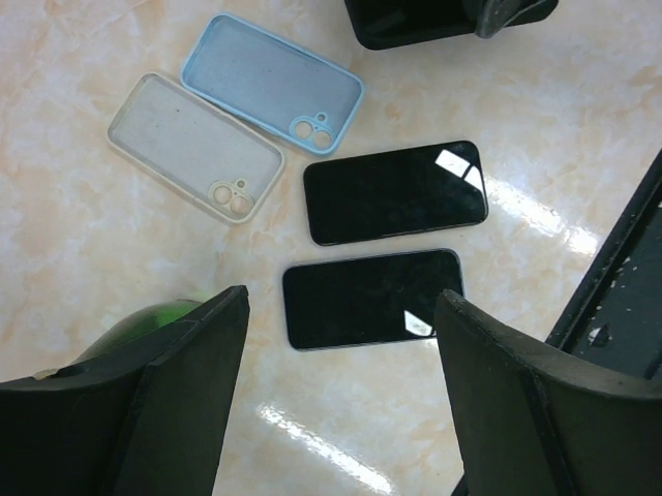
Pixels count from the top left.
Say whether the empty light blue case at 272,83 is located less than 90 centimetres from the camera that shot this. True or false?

True.

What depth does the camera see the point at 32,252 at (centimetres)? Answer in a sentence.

Along the camera's viewing axis, the point at 32,252 is 35.4 centimetres out.

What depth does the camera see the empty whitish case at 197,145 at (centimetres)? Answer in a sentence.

The range from the camera to the empty whitish case at 197,145 is 35.0 centimetres.

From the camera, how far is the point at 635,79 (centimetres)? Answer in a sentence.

From the viewpoint of this photo, the point at 635,79 is 33.8 centimetres away.

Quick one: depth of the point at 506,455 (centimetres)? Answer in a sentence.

The picture puts the point at 506,455 at a depth of 8.4 centimetres.

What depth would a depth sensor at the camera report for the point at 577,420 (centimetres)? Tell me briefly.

The point at 577,420 is at a depth of 5.8 centimetres.

